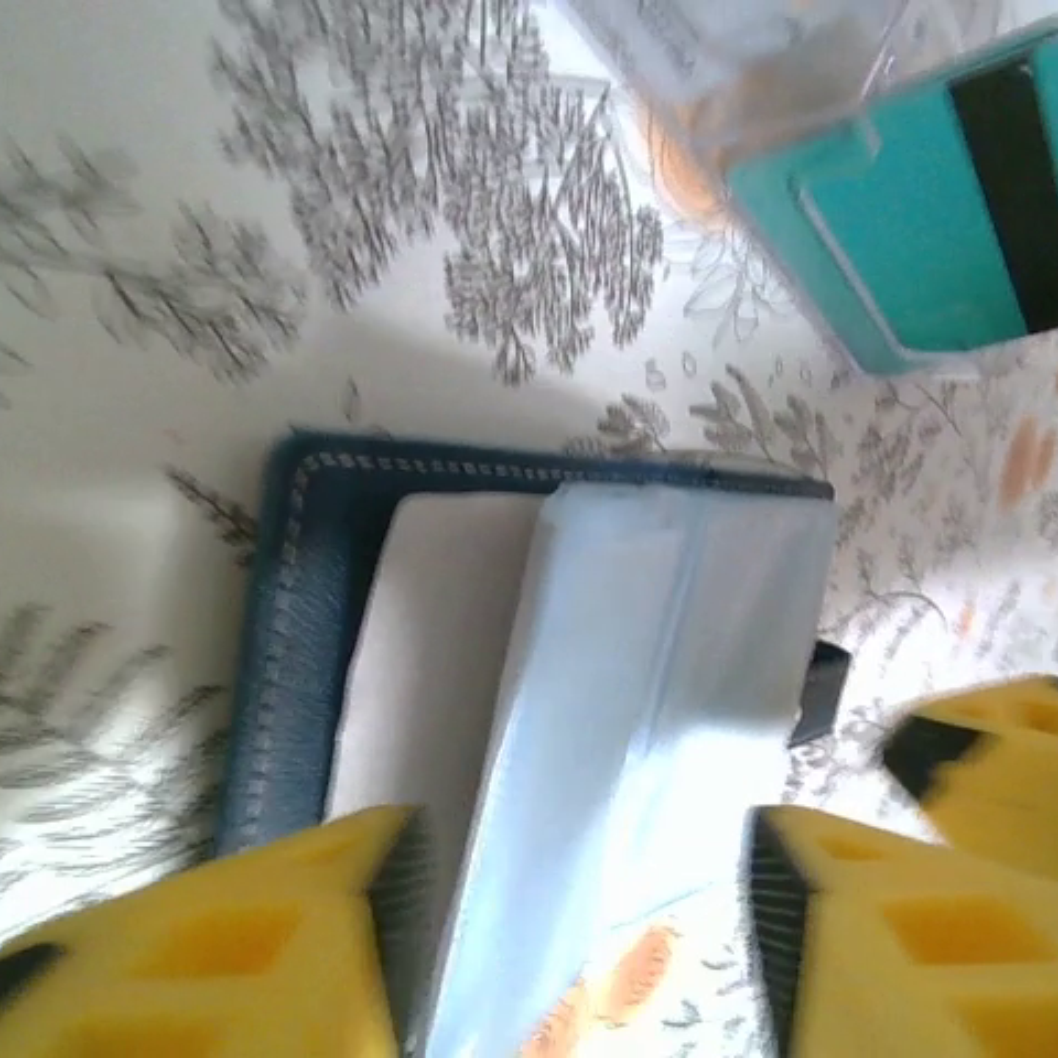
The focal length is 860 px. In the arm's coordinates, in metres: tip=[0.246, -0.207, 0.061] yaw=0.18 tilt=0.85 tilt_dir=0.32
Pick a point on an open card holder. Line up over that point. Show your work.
Open card holder: pixel (292, 642)
Spot straight below the gripper: (360, 711)
Offset right in the image: about -0.008 m
Offset up in the image: about 0.015 m
Image right, in the arm's axes = (cos(yaw), sin(yaw)) = (cos(0.18), sin(0.18)) = (0.984, 0.179)
Image up, in the arm's axes = (-sin(yaw), cos(yaw)) = (-0.179, 0.984)
Move = offset right * image right + offset up * image up = -0.008 * (0.984, 0.179) + 0.015 * (-0.179, 0.984) = (-0.011, 0.013) m
New position = tip + move = (0.246, -0.207) + (-0.011, 0.013) = (0.235, -0.194) m
Distance to move = sqrt((-0.011)^2 + 0.013^2) = 0.017 m
Lined up before the move (within 0.02 m)? 0.017 < 0.02, so yes
